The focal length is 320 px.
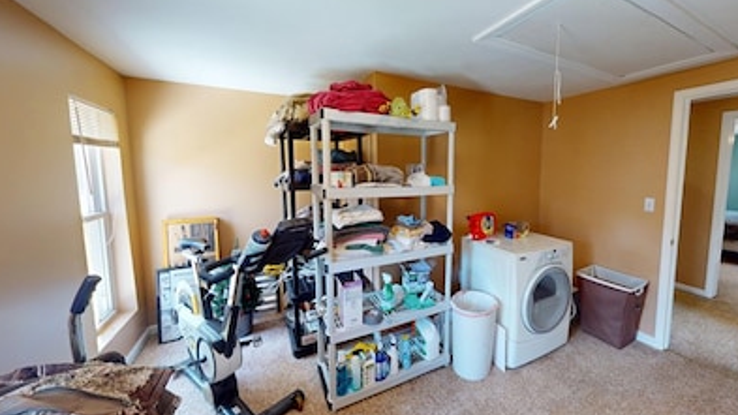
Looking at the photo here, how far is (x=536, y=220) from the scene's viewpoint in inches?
126

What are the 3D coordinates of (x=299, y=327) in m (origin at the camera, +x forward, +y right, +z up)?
(2.69, -0.42, -0.91)

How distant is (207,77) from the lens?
2830mm

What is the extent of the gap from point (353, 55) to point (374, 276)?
62.5 inches

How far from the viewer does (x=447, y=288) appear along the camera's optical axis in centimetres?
219

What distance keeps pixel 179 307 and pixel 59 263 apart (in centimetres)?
62

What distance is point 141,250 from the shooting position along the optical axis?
308cm

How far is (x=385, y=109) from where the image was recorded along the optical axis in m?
2.00

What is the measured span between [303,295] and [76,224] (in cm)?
138

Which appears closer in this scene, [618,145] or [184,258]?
[618,145]

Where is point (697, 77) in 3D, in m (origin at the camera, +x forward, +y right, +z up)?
(1.81, 2.39, 0.93)

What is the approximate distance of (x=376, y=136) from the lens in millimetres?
2509

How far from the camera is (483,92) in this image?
2.82 metres

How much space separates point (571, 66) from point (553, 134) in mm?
1085

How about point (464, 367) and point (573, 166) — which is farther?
point (573, 166)

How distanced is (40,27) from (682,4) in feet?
10.1

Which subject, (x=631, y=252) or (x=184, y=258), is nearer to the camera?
(x=631, y=252)

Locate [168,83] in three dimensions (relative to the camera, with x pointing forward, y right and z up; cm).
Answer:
(298, -147, 101)

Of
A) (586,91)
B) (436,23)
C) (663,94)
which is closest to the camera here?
(436,23)

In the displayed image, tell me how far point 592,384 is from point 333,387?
1682 millimetres

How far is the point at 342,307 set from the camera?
2.03 m

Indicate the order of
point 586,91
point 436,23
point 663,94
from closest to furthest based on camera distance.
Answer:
point 436,23 < point 663,94 < point 586,91

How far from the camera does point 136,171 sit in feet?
9.81
